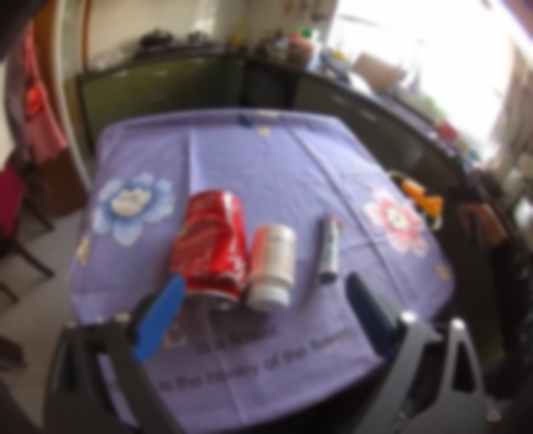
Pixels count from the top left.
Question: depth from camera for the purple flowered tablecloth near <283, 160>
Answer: 372 mm

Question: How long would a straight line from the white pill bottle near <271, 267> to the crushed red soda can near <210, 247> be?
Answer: 57 mm

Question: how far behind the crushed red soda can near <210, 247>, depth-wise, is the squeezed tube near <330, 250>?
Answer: 49 mm

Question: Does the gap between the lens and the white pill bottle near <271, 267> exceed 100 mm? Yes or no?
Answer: yes

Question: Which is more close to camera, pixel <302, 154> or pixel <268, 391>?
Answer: pixel <268, 391>

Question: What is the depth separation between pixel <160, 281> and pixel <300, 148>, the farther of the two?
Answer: 223 mm

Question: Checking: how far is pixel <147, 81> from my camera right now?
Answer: 1128 mm

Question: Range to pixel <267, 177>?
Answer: 329 mm

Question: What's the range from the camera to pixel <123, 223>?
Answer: 226 mm

